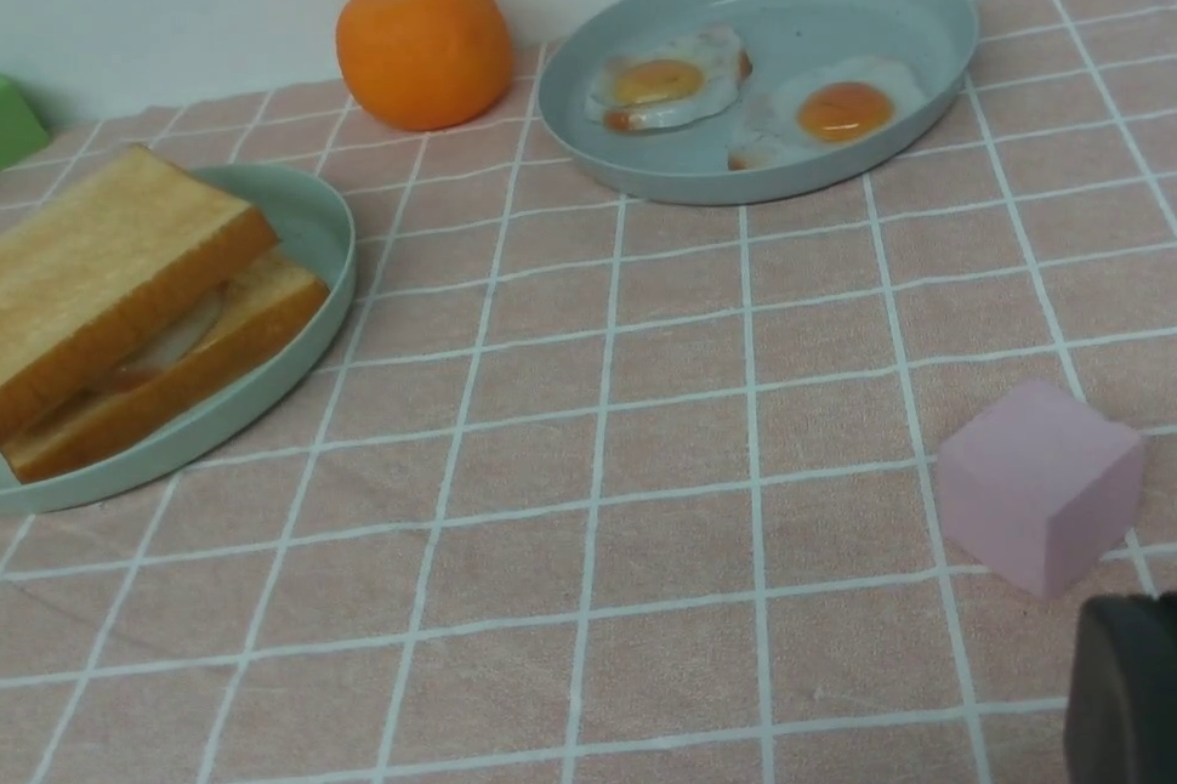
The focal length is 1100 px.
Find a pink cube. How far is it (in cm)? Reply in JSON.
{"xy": [1040, 477], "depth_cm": 25.6}
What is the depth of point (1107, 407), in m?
0.32
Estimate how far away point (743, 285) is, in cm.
38.6
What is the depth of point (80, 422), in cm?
36.4
